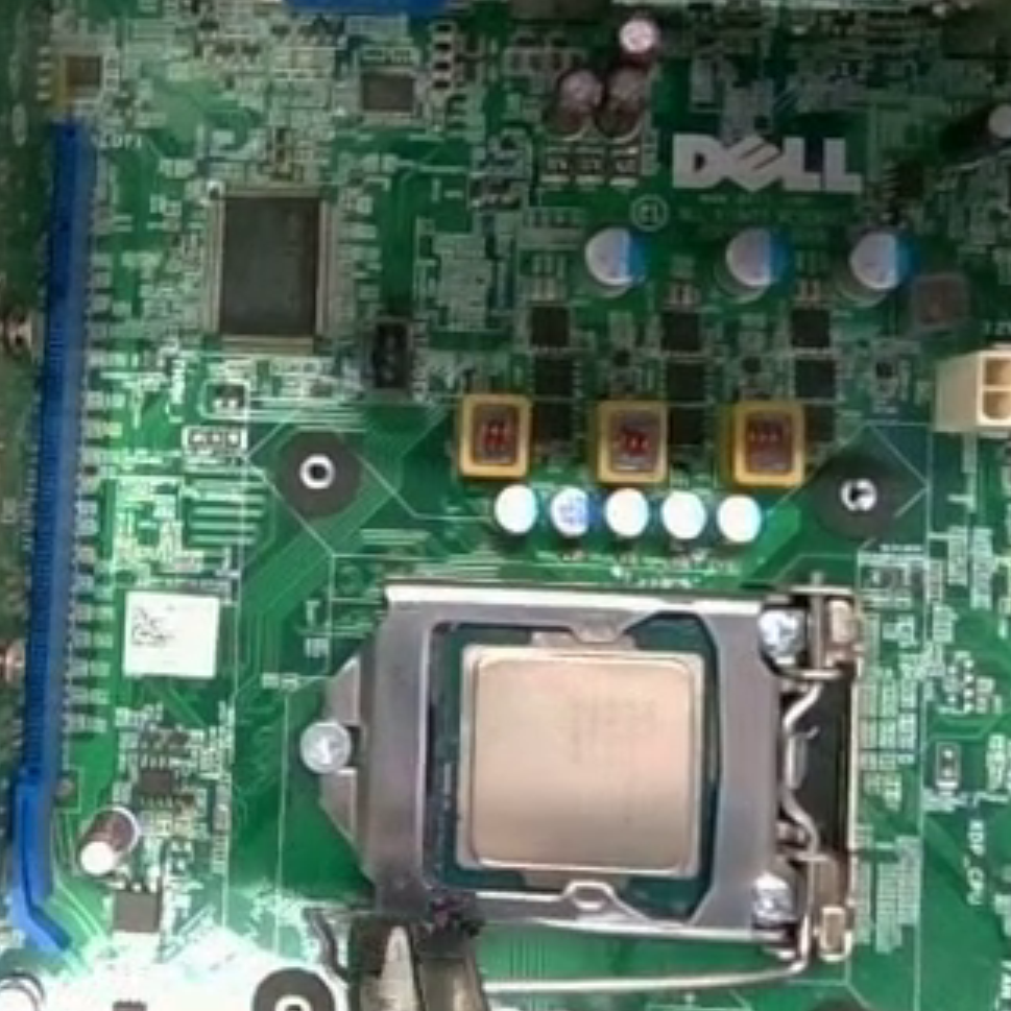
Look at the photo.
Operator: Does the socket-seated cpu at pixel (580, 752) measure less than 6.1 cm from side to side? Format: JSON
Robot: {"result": true}
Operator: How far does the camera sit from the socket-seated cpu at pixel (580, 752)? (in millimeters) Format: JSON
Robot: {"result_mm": 167}
